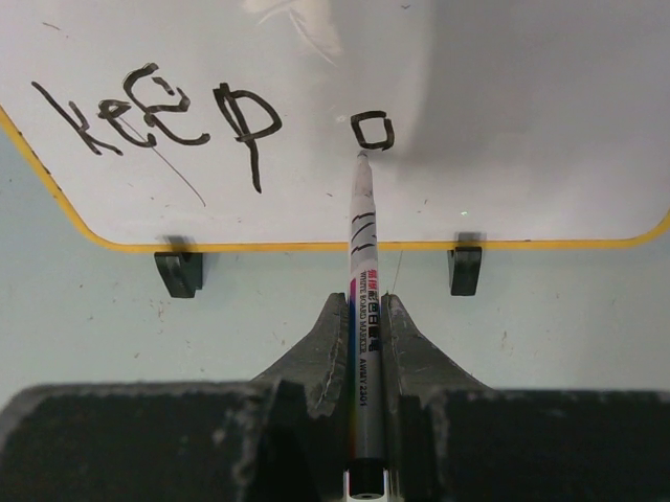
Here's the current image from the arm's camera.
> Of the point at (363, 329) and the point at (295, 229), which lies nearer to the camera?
Between the point at (295, 229) and the point at (363, 329), the nearer to the camera turns out to be the point at (363, 329).
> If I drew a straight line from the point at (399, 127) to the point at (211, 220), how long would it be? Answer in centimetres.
The point at (399, 127) and the point at (211, 220) sit about 10.3 centimeters from each other.
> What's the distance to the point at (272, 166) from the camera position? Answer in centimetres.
The scene depth at the point at (272, 166) is 19.1 centimeters.
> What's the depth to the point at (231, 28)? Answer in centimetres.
The depth of the point at (231, 28) is 14.9 centimeters.
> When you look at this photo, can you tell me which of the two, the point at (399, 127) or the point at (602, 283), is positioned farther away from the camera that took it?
Of the two, the point at (399, 127) and the point at (602, 283), the farther is the point at (602, 283).
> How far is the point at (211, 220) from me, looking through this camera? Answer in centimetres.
The z-distance from the camera to the point at (211, 220) is 22.1 centimeters.
